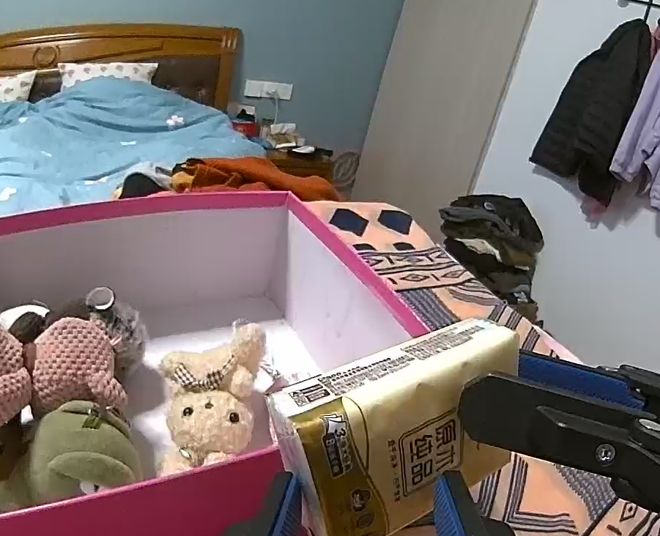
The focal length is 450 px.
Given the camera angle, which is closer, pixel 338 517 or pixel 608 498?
pixel 338 517

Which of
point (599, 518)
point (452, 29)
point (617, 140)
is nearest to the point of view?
point (599, 518)

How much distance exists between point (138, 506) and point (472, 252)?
60.85 inches

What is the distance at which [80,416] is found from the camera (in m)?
0.190

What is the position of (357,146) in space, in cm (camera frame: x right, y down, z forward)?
(14.3, -70.4, 254.2)

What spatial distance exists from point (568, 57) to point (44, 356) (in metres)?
1.789

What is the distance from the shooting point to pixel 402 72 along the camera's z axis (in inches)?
86.40

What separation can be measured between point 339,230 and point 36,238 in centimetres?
38.7

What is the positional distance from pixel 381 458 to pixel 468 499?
0.025 meters

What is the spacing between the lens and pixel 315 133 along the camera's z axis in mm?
2401

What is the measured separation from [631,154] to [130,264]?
1340 millimetres

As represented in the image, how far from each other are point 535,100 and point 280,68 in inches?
48.16

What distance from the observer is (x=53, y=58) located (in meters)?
1.534

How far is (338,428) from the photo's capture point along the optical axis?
3.93 inches

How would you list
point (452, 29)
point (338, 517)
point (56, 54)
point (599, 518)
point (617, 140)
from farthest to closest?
point (452, 29) → point (56, 54) → point (617, 140) → point (599, 518) → point (338, 517)

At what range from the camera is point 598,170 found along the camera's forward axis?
4.014 ft

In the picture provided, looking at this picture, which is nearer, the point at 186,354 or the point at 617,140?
the point at 186,354

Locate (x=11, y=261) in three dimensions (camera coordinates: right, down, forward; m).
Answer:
(-0.234, -0.020, 0.275)

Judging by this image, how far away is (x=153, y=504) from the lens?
0.433 ft

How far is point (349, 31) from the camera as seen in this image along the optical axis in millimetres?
2151

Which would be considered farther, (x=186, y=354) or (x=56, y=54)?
(x=56, y=54)

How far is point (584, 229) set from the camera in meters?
1.402

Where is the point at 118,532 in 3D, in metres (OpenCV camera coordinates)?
(-0.080, 0.090, 0.130)
